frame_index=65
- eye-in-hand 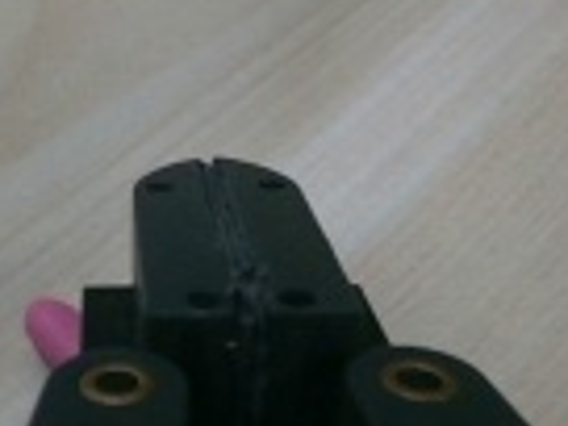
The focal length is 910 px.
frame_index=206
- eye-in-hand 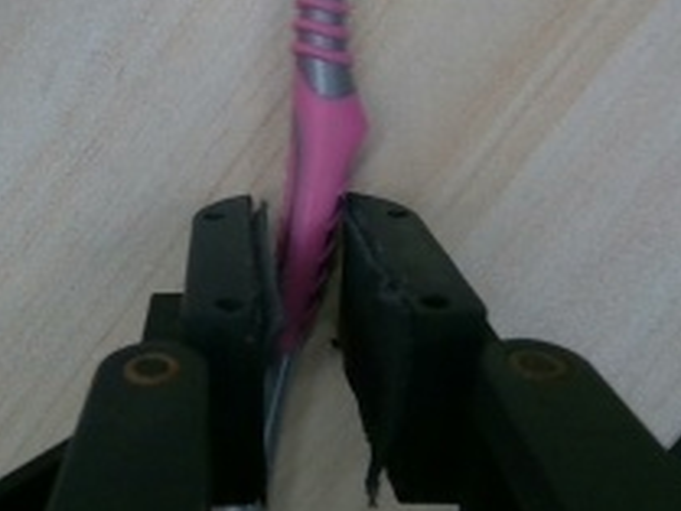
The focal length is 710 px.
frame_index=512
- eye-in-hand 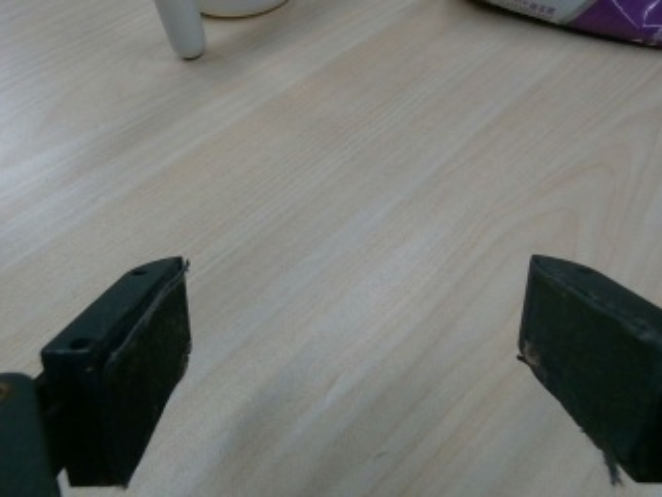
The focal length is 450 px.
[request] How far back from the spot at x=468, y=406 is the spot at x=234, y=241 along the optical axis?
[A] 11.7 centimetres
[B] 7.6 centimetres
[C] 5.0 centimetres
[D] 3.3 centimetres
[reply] D
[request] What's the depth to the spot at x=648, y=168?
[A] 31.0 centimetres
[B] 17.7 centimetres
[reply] B
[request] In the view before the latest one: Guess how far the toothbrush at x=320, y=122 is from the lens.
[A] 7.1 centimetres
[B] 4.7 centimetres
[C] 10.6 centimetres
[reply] C
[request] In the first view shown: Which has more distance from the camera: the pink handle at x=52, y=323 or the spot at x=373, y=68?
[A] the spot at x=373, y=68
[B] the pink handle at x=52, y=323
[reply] A
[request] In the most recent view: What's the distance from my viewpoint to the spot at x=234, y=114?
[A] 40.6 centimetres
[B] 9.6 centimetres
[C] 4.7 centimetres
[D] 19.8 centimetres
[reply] D
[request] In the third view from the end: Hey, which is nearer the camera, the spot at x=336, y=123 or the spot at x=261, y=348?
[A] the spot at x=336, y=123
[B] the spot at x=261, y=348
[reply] B
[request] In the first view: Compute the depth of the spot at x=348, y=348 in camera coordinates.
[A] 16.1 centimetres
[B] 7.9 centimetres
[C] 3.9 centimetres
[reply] B
